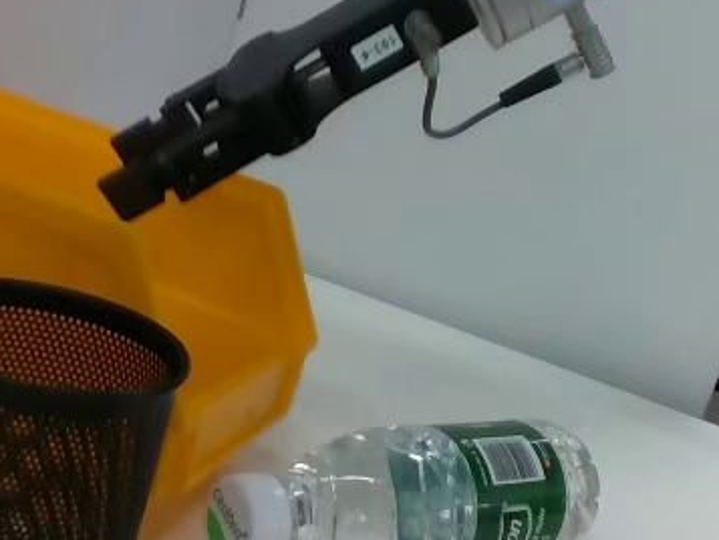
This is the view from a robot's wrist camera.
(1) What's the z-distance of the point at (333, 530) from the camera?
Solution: 44.1 centimeters.
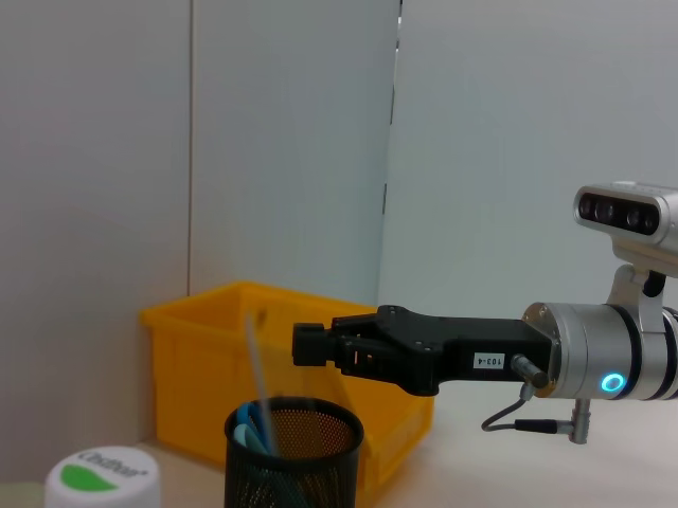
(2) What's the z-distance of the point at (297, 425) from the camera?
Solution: 42.4 centimeters.
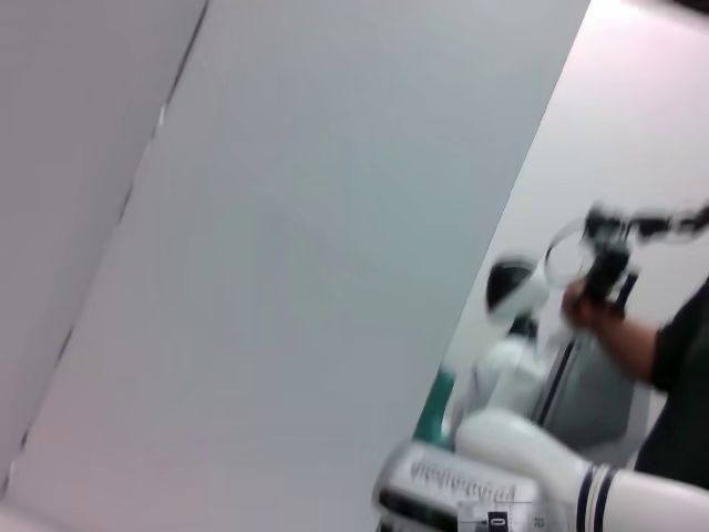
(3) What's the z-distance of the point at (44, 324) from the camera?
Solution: 71.6 centimeters.
